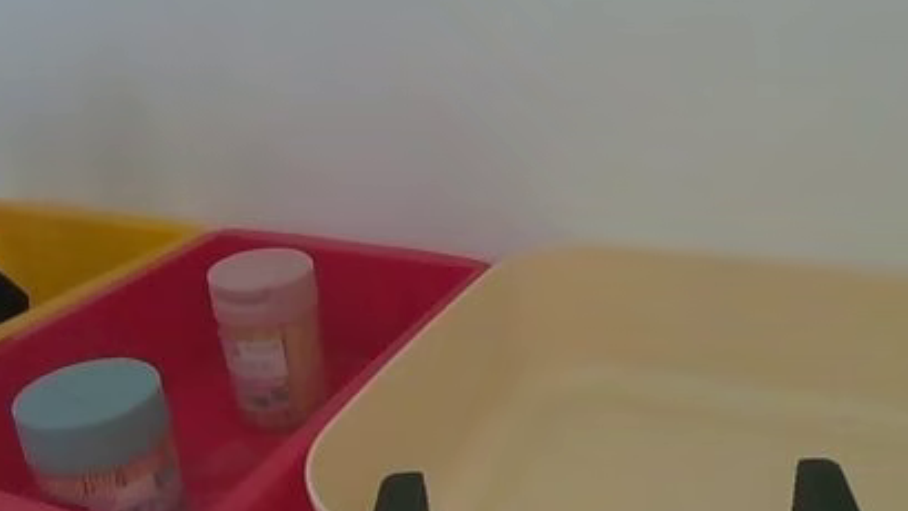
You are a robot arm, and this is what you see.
**Not the length, the width: how wide is the pink-lidded jar at (258,287)?**
approximately 45 millimeters

**I'm curious how long the pink-lidded jar at (258,287) is.**
approximately 90 millimeters

